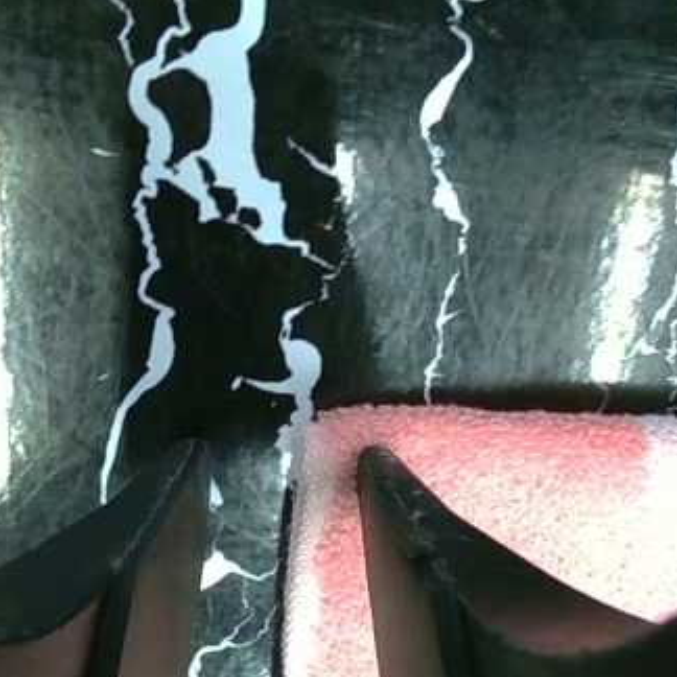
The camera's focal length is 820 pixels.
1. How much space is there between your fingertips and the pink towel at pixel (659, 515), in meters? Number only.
0.082
